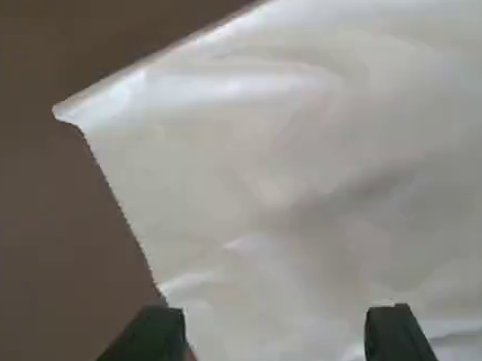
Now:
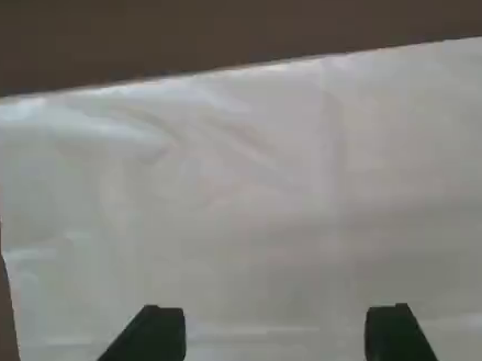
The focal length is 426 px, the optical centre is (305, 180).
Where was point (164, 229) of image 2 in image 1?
[360, 208]
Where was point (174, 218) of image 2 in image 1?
[370, 189]
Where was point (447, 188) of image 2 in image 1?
out of view
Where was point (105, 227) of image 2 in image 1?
[278, 224]
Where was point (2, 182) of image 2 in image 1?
[128, 198]
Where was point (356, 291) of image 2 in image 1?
out of view
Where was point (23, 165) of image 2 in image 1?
[146, 168]
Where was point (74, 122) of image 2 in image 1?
[191, 91]
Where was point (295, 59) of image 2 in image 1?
out of view
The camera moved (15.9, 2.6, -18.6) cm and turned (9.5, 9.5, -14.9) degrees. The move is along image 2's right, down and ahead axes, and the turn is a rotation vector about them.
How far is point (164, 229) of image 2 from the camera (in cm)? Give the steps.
Same point in image 1: (360, 208)
Lens distortion: small
Without the rotation = (360, 208) rotated by (-9.5, -9.5, 14.9) degrees = (272, 284)
Disparity in x = 272 − 164 = 108 px
Pixels from centre = 272 − 305 = -33 px
Depth = (focal length × move right − pixels from centre × move ahead) ÷ disparity = (426 × 15.9 − (-33) × (-18.6)) ÷ 108 = (6773.4 − 613.8) ÷ 108 = 6159.6 ÷ 108 = 57.0 cm
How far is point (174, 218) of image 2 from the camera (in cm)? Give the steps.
Same point in image 1: (370, 189)
Lens distortion: small
Without the rotation = (370, 189) rotated by (-9.5, -9.5, 14.9) degrees = (286, 267)
Disparity in x = 286 − 174 = 112 px
Pixels from centre = 286 − 305 = -19 px
Depth = (focal length × move right − pixels from centre × move ahead) ÷ disparity = (426 × 15.9 − (-19) × (-18.6)) ÷ 112 = (6773.4 − 353.4) ÷ 112 = 6420 ÷ 112 = 57.3 cm
